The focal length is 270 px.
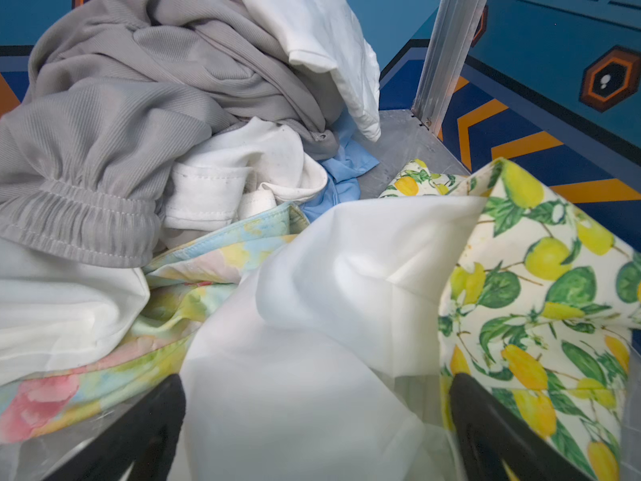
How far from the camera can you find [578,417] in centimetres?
12.8

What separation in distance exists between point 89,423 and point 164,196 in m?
0.120

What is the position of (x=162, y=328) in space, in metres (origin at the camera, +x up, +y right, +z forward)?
(-0.047, -0.090, 0.153)

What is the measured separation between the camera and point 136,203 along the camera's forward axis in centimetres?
12.9

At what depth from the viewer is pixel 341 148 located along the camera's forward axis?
0.903ft

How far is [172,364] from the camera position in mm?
156

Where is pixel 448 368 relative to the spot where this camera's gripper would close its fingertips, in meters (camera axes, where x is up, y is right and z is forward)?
(0.002, 0.051, 0.010)

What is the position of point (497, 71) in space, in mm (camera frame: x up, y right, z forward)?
(199, 223, 336)

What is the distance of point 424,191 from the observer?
0.251 meters

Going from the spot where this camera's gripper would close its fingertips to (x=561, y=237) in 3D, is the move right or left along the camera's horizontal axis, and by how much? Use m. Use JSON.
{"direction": "right", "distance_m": 0.098}

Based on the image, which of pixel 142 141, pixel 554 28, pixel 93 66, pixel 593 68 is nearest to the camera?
pixel 142 141

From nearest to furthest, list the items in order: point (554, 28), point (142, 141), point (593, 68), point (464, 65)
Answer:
point (142, 141) < point (593, 68) < point (554, 28) < point (464, 65)

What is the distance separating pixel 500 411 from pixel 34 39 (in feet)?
1.721

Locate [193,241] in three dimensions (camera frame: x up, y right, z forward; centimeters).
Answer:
(0.0, -7.3, 15.4)

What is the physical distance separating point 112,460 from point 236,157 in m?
0.126

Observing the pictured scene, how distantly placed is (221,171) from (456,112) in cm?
40.7

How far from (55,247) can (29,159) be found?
44 millimetres

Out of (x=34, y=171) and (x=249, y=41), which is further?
(x=249, y=41)

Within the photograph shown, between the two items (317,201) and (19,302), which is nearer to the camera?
(19,302)

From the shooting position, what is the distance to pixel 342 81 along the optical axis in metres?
0.181

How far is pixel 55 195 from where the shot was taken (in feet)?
0.422

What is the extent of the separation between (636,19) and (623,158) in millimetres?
101

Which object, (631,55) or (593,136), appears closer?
(631,55)

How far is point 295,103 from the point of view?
191 mm

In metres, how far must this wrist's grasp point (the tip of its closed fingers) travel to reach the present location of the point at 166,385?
0.048

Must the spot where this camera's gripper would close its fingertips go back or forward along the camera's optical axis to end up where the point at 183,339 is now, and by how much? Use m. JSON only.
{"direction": "forward", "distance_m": 0.066}

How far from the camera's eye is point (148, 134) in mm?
130
